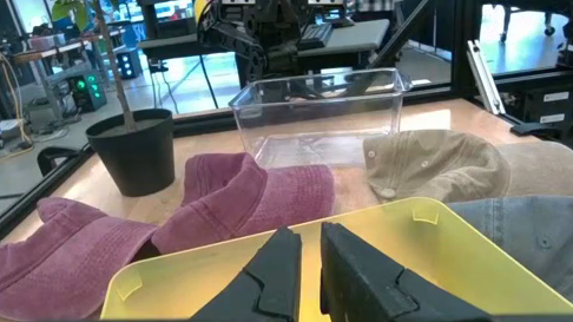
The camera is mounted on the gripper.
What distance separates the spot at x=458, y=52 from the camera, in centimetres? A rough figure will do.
About 75 cm.
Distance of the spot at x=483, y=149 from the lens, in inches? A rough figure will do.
Depth: 16 in.
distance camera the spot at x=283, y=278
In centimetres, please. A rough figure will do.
Maybe 7 cm.
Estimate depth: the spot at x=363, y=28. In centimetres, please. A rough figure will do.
150 cm, roughly.
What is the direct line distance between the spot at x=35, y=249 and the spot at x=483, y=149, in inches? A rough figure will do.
It comes to 18 in.
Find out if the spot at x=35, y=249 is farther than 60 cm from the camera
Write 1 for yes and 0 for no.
0
